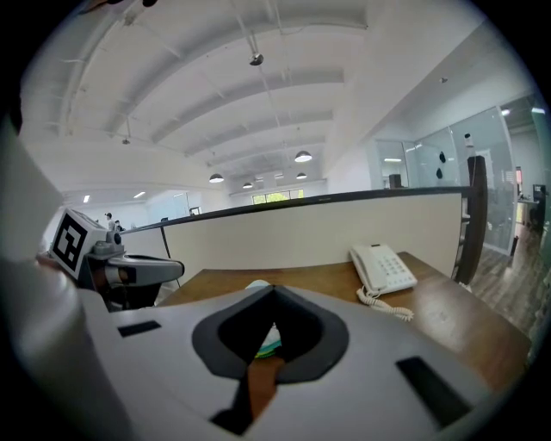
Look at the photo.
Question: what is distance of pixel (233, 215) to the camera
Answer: ~21.2 inches

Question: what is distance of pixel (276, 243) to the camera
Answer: ~20.8 inches

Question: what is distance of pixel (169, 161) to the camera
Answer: ~133.4 inches

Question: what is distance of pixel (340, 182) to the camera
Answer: ~165.1 inches

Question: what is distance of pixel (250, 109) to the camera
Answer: ~106.9 inches

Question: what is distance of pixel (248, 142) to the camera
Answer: ~157.5 inches

